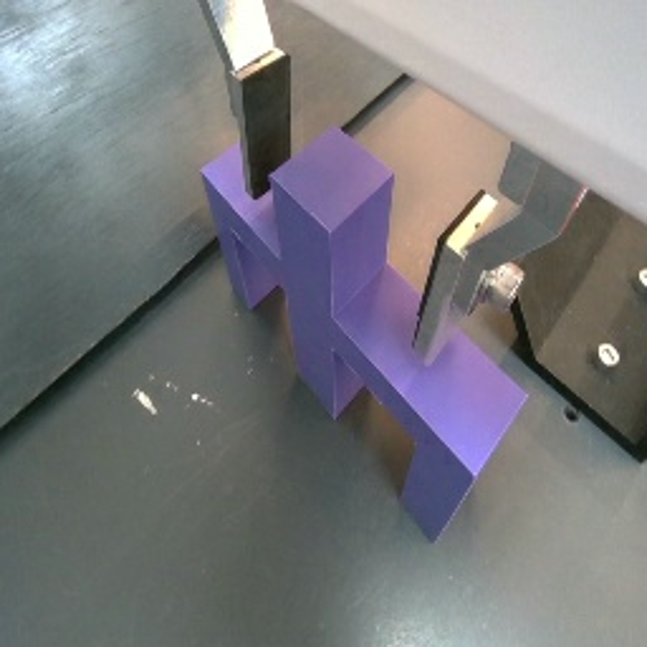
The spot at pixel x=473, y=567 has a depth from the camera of 17.1 centimetres.
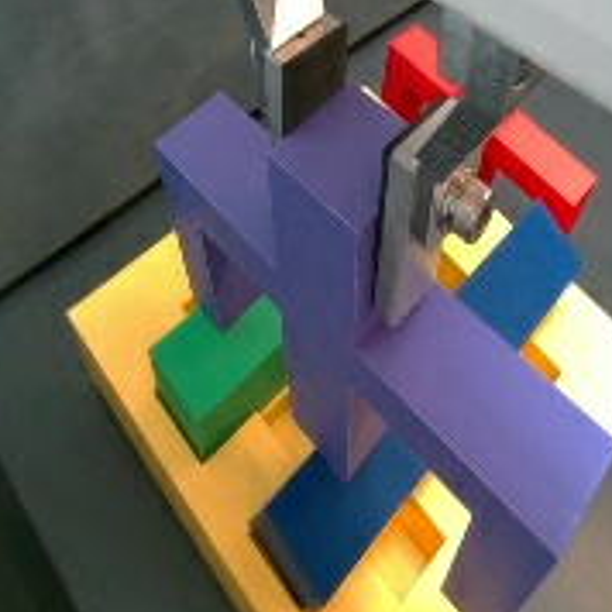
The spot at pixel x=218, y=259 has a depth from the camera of 22.0 centimetres.
